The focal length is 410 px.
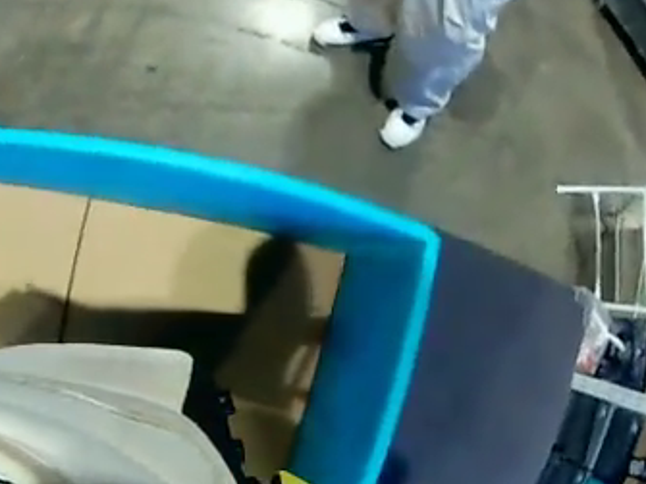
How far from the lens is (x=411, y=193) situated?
49.41 inches

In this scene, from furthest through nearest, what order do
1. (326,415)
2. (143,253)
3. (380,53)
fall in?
(380,53)
(143,253)
(326,415)

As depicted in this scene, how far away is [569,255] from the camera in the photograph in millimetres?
1417

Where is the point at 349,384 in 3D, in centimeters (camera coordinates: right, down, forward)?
(1.9, 8.9, 24.5)

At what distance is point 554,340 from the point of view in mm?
398

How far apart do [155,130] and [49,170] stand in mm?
971

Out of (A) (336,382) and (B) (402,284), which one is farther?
(A) (336,382)

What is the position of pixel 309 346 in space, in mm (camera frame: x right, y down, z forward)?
(-10, 83, 319)

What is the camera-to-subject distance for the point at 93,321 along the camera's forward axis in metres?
0.277

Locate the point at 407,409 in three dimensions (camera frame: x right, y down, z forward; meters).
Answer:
(0.083, 0.149, 0.345)

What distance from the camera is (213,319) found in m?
0.301

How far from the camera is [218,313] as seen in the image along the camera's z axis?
11.91 inches

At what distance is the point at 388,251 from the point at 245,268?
0.391ft

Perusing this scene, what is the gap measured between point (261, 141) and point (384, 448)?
1.068 m

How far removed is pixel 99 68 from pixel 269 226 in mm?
1142

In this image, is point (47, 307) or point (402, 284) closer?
point (402, 284)

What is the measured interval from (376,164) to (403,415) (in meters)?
0.979

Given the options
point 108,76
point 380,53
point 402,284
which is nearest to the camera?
point 402,284

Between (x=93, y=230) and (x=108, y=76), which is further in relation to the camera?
(x=108, y=76)

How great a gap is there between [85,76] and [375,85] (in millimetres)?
907

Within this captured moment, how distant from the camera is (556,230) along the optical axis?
1.403 metres

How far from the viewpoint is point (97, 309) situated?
279 millimetres

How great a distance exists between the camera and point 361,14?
1.092 meters
